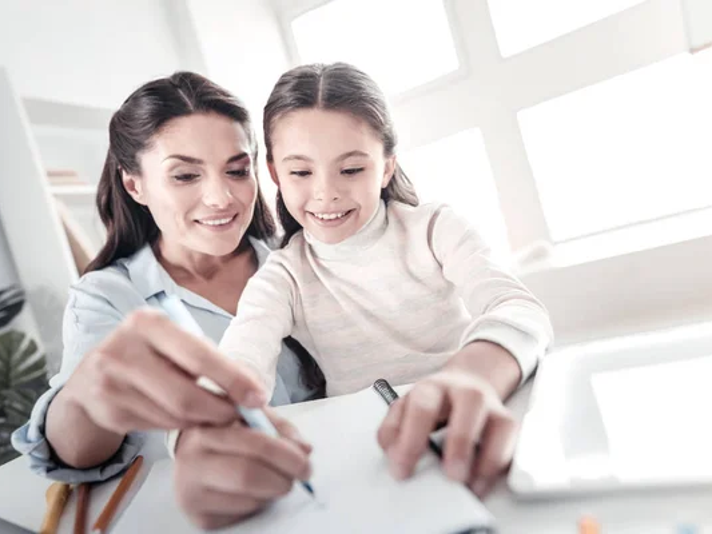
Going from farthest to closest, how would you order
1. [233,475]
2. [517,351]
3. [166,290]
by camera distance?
[166,290] → [517,351] → [233,475]

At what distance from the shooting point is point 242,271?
0.62 meters

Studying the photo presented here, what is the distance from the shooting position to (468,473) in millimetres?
208

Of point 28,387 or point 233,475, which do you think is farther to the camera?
point 28,387

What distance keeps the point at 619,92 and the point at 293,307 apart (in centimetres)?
32

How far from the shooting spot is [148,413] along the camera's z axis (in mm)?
211

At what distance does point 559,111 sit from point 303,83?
0.74 feet

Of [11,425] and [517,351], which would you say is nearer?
[517,351]

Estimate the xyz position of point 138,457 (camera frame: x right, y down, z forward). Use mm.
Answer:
(-124, 109, 343)

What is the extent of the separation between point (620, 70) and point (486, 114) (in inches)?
4.1

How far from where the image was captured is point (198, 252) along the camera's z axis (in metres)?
0.59

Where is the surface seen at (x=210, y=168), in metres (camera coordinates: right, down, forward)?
(-0.12, -0.08, 0.50)

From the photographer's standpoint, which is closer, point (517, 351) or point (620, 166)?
point (517, 351)

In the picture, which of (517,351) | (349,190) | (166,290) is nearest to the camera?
(517,351)

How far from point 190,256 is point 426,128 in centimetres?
27

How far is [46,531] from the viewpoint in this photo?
0.28 metres

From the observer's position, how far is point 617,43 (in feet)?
1.50

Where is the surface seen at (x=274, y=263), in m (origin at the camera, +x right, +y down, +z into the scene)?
(-0.07, 0.00, 0.50)

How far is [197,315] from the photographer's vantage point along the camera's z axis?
1.81 ft

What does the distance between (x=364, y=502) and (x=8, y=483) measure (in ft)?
0.91

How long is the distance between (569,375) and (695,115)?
305 mm

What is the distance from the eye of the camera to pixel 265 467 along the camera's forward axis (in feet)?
0.69

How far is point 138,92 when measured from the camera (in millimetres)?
527
